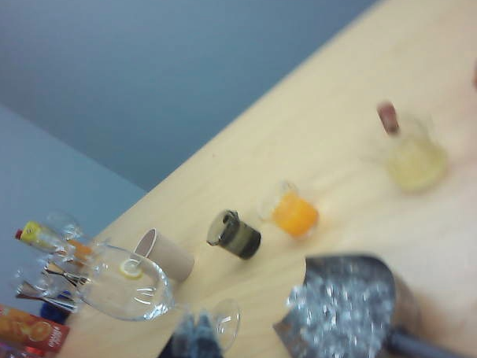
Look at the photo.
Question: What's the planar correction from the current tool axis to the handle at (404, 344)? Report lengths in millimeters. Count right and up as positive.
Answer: [127, -142]

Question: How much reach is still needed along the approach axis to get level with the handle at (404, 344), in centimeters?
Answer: 9.3

